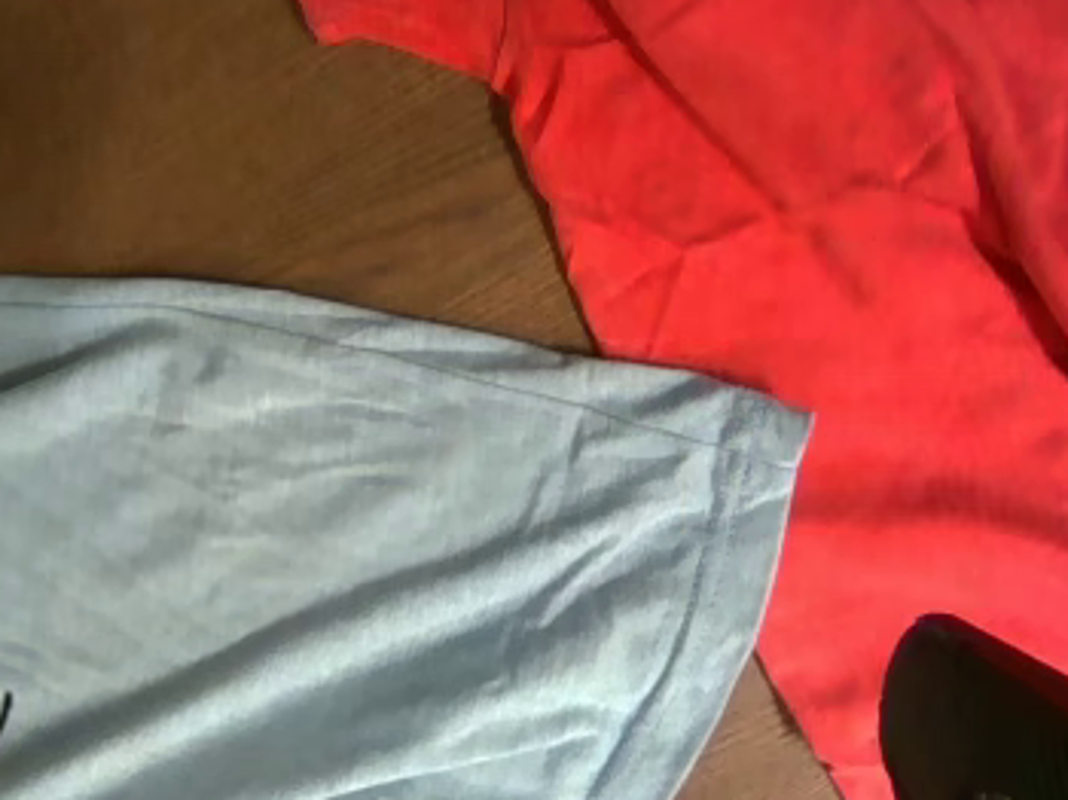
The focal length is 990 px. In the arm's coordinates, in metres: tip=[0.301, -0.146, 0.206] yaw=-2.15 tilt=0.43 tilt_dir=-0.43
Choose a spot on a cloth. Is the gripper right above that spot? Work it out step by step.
Cloth: at (935, 25)
Going straight down, the gripper lands at: (476, 409)
Offset right in the image: about 0.133 m
Offset up in the image: about 0.114 m
Image right, in the arm's axes = (cos(yaw), sin(yaw)) = (cos(-2.15), sin(-2.15)) = (-0.547, -0.837)
Image up, in the arm's axes = (-sin(yaw), cos(yaw)) = (0.837, -0.547)
Move = offset right * image right + offset up * image up = 0.133 * (-0.547, -0.837) + 0.114 * (0.837, -0.547) = (0.023, -0.174) m
Goal = tip + move = (0.301, -0.146) + (0.023, -0.174) = (0.324, -0.320) m
Distance to move = sqrt(0.023^2 + (-0.174)^2) = 0.176 m
Lined up (within 0.02 m)? 0.176 >= 0.02, so no
